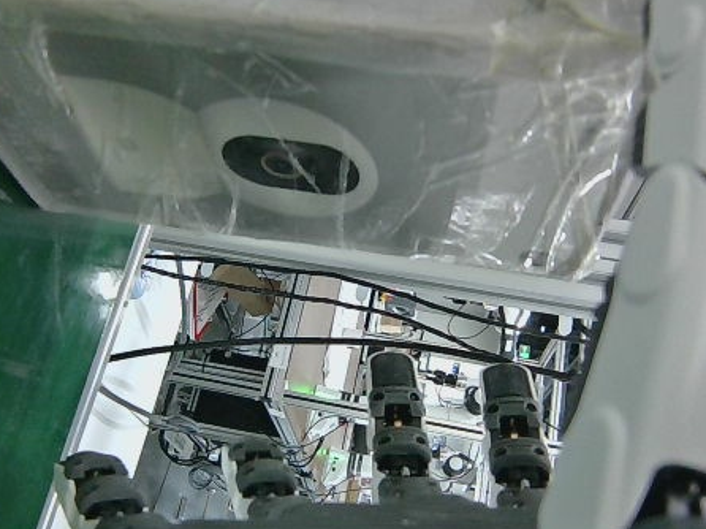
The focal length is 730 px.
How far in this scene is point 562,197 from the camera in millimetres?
135

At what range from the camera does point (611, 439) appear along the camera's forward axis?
0.08 m

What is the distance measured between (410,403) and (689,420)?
0.16m

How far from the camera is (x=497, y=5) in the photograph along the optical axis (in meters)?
0.11

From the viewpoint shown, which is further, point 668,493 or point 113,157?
point 113,157

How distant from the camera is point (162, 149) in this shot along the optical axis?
0.519ft

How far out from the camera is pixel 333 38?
0.11 m

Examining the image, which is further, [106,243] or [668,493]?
[106,243]

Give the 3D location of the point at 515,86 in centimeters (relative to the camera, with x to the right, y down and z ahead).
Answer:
(2.4, -2.6, 11.0)

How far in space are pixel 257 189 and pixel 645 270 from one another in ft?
0.33

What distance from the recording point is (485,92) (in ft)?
0.37

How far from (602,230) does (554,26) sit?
0.05m

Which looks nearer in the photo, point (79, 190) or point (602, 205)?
point (602, 205)

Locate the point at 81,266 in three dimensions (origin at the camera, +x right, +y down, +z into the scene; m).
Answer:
(-0.097, 0.001, 0.260)

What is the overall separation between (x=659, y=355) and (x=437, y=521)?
39 mm

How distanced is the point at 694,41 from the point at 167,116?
3.75 inches

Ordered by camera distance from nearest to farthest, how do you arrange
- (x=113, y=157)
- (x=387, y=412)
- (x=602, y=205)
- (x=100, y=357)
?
(x=602, y=205), (x=113, y=157), (x=387, y=412), (x=100, y=357)

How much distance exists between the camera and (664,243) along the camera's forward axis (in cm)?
8.2

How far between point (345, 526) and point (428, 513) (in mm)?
12

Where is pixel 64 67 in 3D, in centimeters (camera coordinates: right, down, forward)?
(-5.3, -3.6, 13.4)

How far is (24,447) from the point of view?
0.781ft

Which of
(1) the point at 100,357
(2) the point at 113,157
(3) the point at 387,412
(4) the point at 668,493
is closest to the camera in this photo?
(4) the point at 668,493

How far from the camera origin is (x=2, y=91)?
0.480ft
